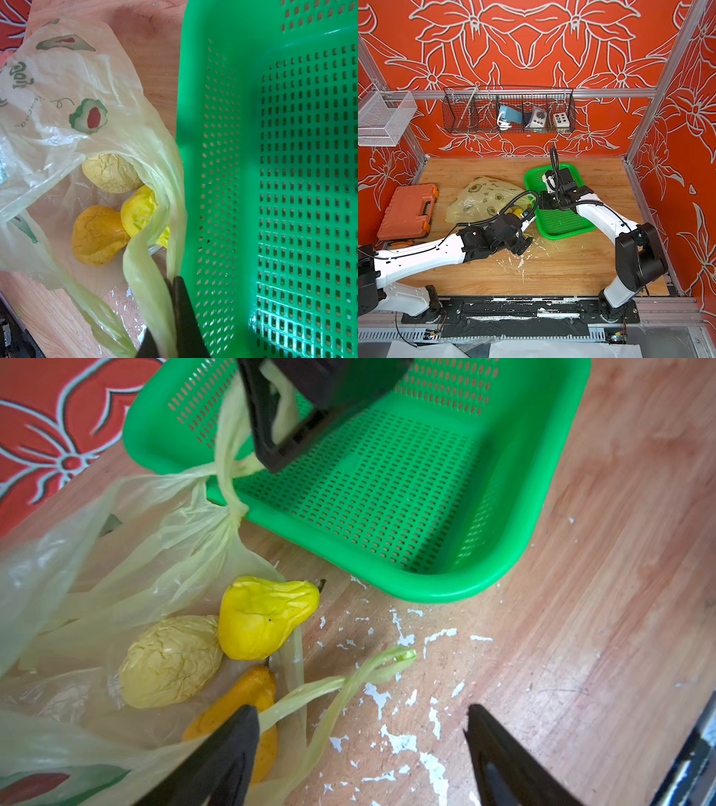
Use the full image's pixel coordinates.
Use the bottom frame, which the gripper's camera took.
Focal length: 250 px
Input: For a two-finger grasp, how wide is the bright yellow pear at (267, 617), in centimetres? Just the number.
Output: 6.6
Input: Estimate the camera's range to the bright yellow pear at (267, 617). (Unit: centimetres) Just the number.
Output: 20.6
